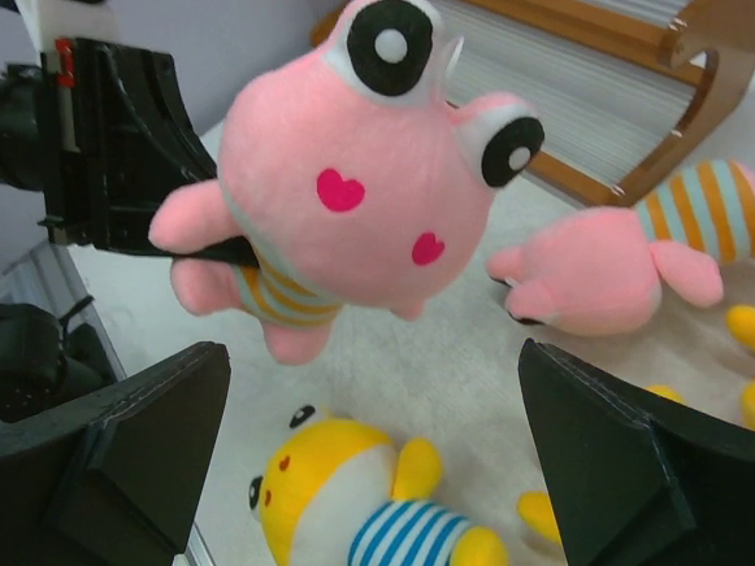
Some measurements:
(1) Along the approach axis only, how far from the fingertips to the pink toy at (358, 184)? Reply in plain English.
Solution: 2.2 inches or so.
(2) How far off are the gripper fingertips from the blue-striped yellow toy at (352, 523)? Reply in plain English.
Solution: Roughly 8.8 inches.
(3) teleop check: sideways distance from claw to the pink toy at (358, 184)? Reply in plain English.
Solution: Just about 0.1 inches to the left.
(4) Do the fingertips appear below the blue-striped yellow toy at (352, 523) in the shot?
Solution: No.
